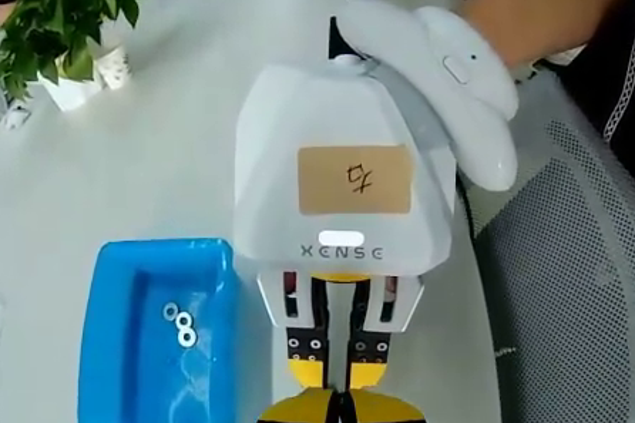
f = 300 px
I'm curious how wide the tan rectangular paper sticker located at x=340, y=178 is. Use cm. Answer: approximately 1.5 cm
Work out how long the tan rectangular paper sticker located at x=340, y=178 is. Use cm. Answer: approximately 2.6 cm
